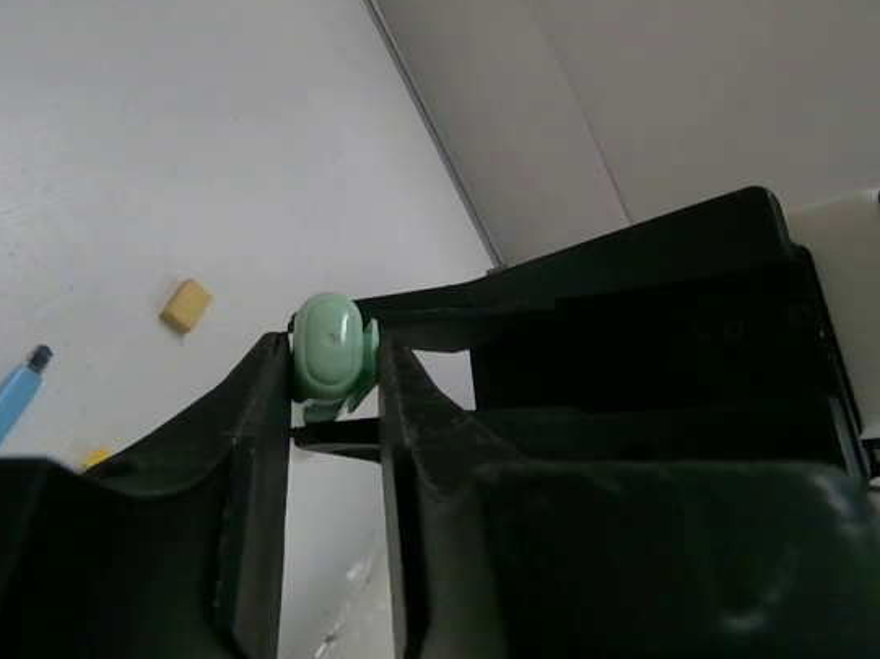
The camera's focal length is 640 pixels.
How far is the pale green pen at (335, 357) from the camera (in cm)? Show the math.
Physical size ≈ 2.9 cm
Opposite edges: (335, 293), (335, 418)
Size in pixels = 418 - 293 = 125 px
Depth = focal length · physical size / size in pixels = 640 · 2.9 / 125 = 14.8 cm
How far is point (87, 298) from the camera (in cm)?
40.0
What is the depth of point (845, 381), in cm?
15.2
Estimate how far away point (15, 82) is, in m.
0.404
